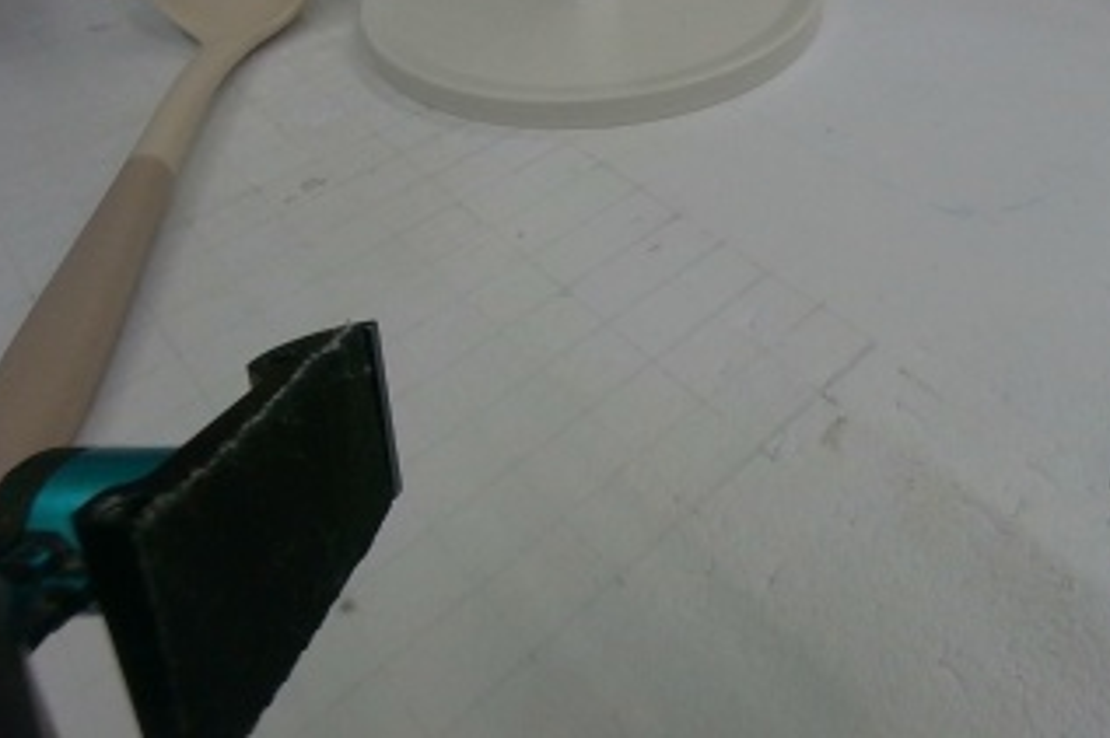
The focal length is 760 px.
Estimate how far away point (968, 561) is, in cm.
16.7
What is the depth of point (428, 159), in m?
0.276
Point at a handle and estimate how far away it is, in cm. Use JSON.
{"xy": [40, 389], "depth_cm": 18.9}
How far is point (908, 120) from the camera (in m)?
0.283
